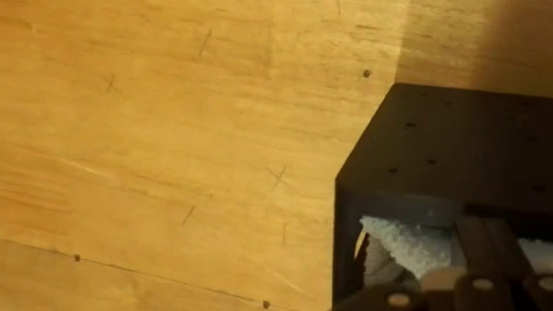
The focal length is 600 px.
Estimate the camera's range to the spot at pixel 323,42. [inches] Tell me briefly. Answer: It's 12.6 inches away.
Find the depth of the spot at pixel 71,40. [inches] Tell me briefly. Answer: The depth is 14.6 inches.
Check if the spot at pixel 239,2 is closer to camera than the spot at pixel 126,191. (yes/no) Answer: Yes
